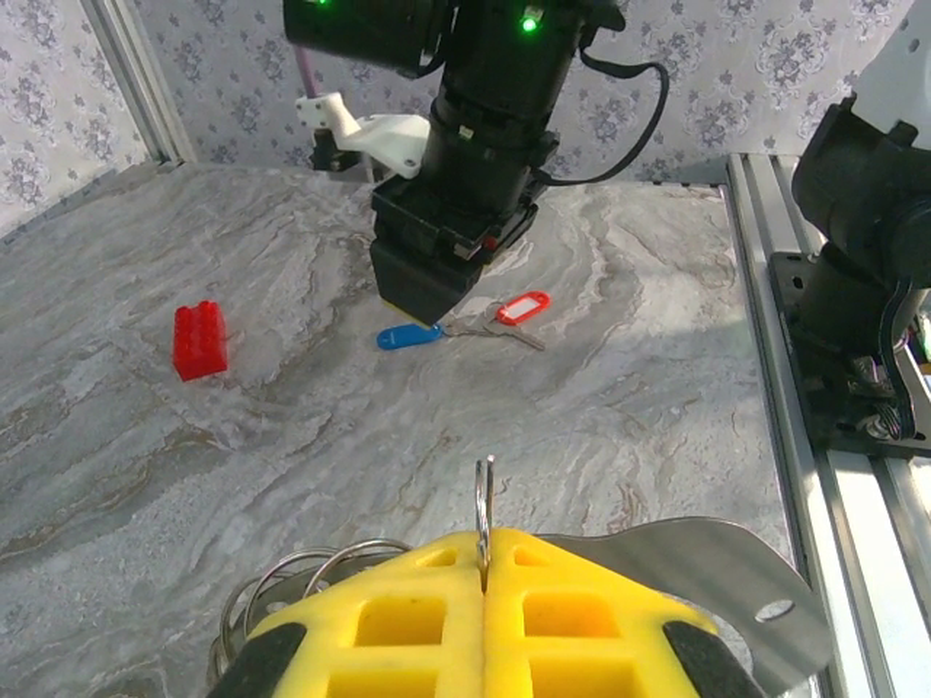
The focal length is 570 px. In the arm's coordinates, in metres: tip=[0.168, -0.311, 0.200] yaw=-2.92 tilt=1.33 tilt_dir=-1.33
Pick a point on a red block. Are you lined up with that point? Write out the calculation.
Red block: pixel (198, 326)
Going straight down, the gripper lands: below the image
Offset right in the image ≈ -0.219 m
Offset up in the image ≈ 0.282 m
Image right, in the arm's axes = (cos(yaw), sin(yaw)) = (cos(-2.92), sin(-2.92)) = (-0.976, -0.220)
Image up, in the arm's axes = (-sin(yaw), cos(yaw)) = (0.220, -0.976)
Move = offset right × image right + offset up × image up = -0.219 × (-0.976, -0.220) + 0.282 × (0.220, -0.976) = (0.276, -0.227) m
Target = tip + move = (0.168, -0.311) + (0.276, -0.227) = (0.444, -0.538) m
Length of the move = √(0.276² + (-0.227)²) = 0.357 m
Lined up (within 0.02 m)? 0.357 ≥ 0.02, so no
